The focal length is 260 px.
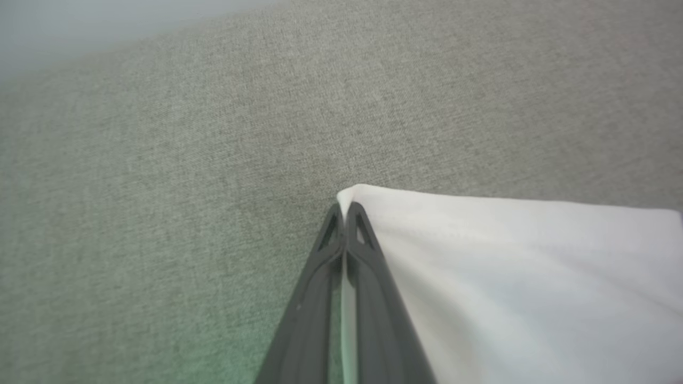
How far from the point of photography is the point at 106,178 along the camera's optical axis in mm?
91

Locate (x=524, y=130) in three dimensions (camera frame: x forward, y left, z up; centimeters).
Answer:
(9.2, -6.6, 2.6)

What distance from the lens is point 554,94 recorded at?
96 millimetres

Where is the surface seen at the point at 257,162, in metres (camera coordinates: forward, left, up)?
(0.089, 0.029, 0.014)

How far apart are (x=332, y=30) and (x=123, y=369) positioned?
0.463 ft

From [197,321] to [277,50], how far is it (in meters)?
0.10

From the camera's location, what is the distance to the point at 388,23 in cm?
10.6

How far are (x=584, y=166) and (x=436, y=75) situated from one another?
0.204ft

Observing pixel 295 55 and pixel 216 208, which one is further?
pixel 295 55

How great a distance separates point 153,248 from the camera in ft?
0.27

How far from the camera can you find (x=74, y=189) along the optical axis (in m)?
0.09

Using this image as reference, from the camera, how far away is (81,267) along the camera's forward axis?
80 millimetres

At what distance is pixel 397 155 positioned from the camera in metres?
0.09

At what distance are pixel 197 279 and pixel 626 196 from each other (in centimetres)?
14.8

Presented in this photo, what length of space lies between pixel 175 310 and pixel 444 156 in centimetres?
9.9

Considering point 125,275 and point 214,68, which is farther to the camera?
point 214,68

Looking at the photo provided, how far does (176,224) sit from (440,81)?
0.347 feet

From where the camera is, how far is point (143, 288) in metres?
0.08

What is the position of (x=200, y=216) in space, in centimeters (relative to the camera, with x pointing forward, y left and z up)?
(8.4, 4.6, -0.4)

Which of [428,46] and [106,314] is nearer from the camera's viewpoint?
[106,314]

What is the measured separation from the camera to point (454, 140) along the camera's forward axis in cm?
9.0
